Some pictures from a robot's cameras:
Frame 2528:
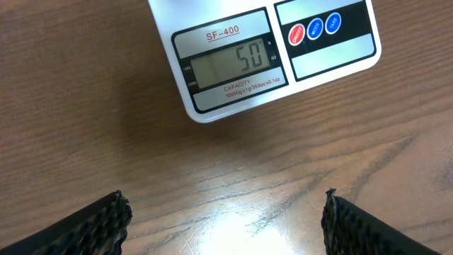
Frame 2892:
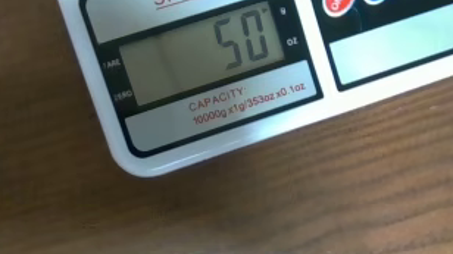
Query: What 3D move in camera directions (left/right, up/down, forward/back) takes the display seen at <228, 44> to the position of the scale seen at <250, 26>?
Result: 0.3 inches right, 0.2 inches up, 0.0 inches forward
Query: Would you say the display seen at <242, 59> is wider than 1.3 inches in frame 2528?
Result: No
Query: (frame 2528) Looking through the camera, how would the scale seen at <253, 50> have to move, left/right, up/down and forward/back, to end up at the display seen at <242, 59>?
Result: 0.3 inches left, 0.2 inches down, 0.0 inches back
